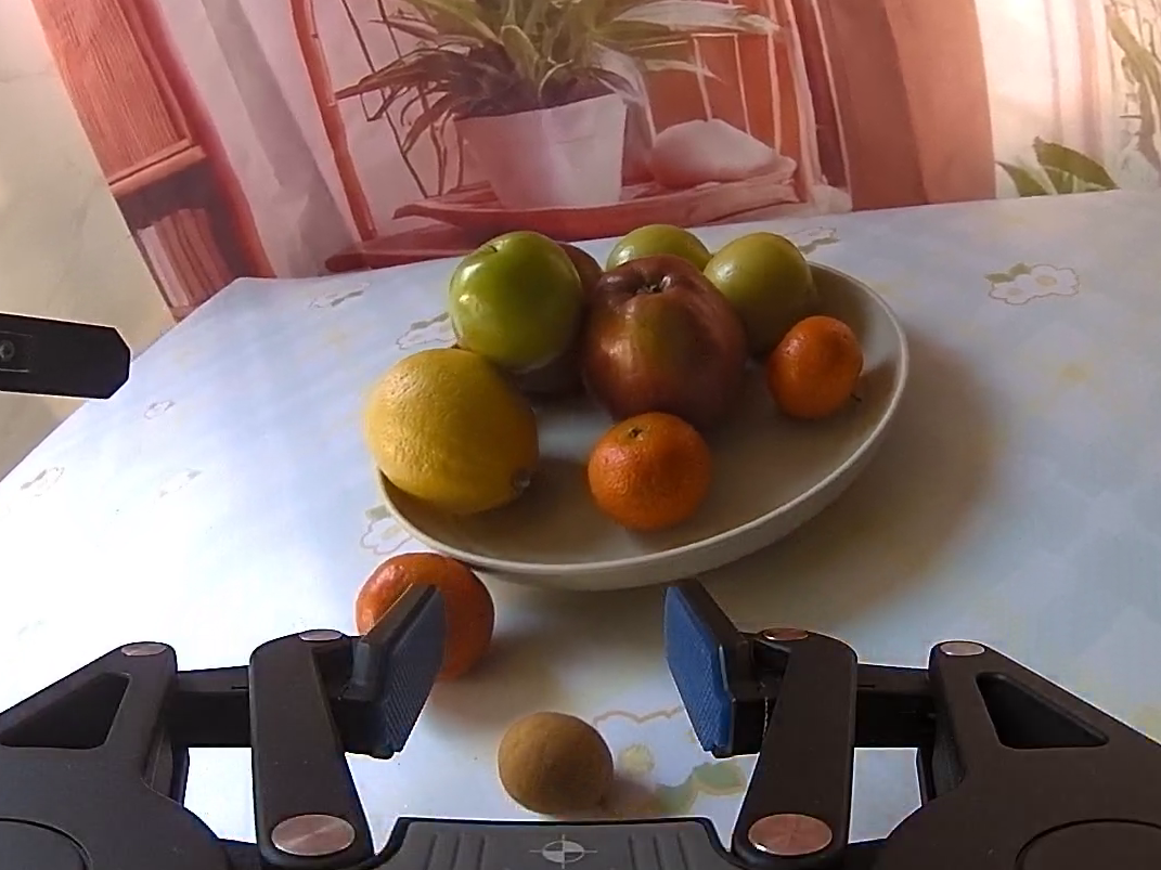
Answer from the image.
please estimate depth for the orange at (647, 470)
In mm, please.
The orange at (647, 470) appears at a camera distance of 236 mm.
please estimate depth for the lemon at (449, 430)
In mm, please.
The lemon at (449, 430) appears at a camera distance of 257 mm.
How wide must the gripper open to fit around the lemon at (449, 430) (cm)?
The span of the lemon at (449, 430) from edge to edge is 5 cm.
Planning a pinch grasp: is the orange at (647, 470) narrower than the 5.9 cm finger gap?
Yes
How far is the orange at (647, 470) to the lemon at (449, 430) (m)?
The actual distance between the orange at (647, 470) and the lemon at (449, 430) is close to 0.07 m.
